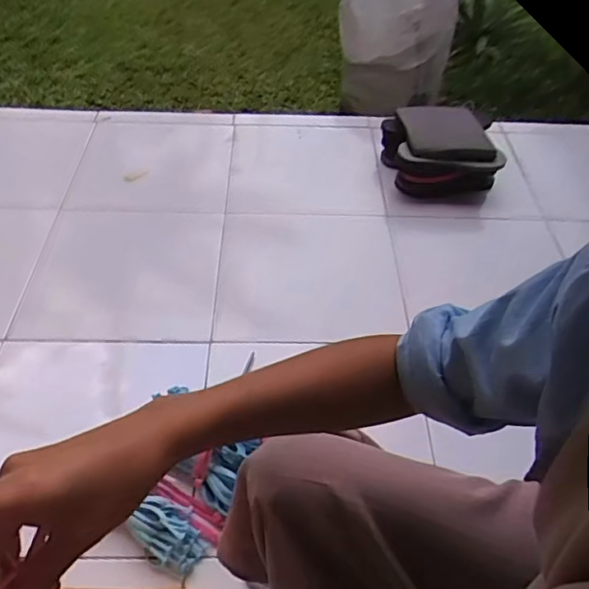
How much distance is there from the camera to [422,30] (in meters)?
1.551

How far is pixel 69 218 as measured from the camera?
141.0 centimetres

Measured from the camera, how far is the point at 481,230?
1.375 meters

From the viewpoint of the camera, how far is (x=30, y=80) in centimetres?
202.1

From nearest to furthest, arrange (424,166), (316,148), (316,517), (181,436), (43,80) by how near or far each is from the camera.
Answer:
1. (181,436)
2. (316,517)
3. (424,166)
4. (316,148)
5. (43,80)

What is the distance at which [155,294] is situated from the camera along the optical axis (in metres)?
1.745

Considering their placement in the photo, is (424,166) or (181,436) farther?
(424,166)

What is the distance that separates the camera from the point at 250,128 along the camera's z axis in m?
1.519

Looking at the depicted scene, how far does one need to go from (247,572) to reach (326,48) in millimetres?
2014

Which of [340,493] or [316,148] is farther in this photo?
[316,148]

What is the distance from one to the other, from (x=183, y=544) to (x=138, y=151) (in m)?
1.199

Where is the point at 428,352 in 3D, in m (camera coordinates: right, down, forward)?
(0.090, 0.039, 0.378)

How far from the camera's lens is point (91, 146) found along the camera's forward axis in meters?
1.621

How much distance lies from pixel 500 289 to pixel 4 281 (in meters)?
1.256

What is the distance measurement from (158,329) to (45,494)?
1622 mm

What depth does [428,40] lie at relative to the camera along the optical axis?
1.602m

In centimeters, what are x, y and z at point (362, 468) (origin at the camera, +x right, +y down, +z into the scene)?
(6.1, 15.7, 51.2)

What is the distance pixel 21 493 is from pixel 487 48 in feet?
7.288

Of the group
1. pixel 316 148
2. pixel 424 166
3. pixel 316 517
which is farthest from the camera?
pixel 316 148

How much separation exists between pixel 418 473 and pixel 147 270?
1288 millimetres

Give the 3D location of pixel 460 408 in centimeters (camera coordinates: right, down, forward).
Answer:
(11.1, 7.6, 38.0)

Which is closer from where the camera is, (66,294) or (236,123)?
(236,123)

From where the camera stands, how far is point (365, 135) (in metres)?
1.508
